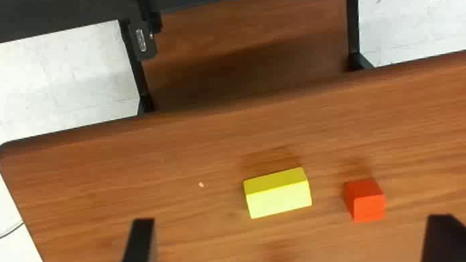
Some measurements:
A puck slides from the red cube at pixel 365,201 horizontally toward the left border of the image. Will it go over the image's central vertical line?

Yes.

Tallying items from right to left across the image, does the yellow block at pixel 279,193 get tallied before the red cube at pixel 365,201?

No.

